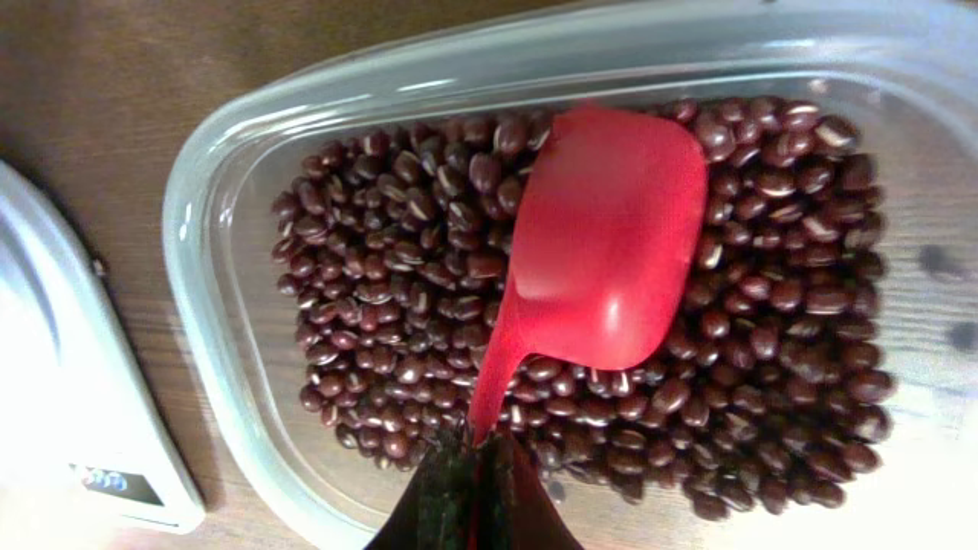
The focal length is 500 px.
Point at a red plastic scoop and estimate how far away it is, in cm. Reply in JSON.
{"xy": [605, 236], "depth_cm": 9.6}
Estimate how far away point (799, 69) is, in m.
0.117
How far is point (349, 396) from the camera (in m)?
0.133
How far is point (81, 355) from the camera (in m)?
0.225
